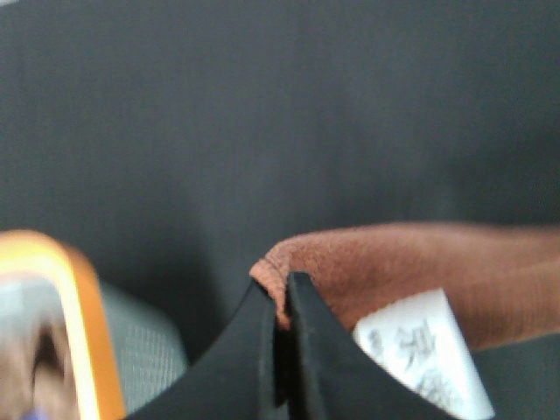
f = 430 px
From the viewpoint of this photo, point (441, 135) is 0.45 m away.
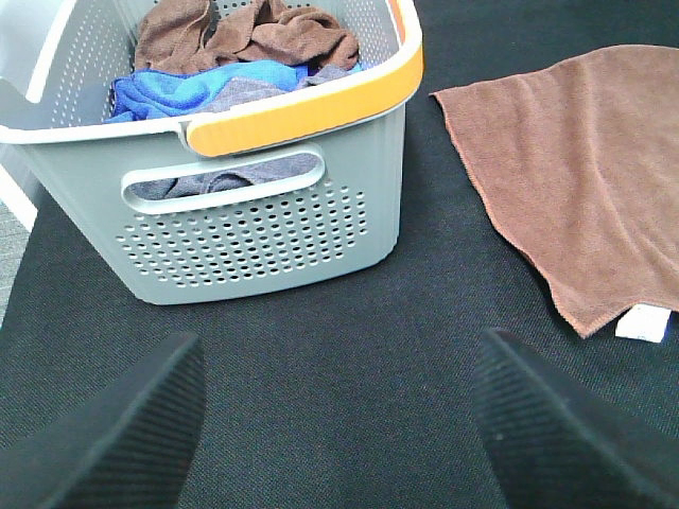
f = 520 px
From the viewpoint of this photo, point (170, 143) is 0.29 m away.
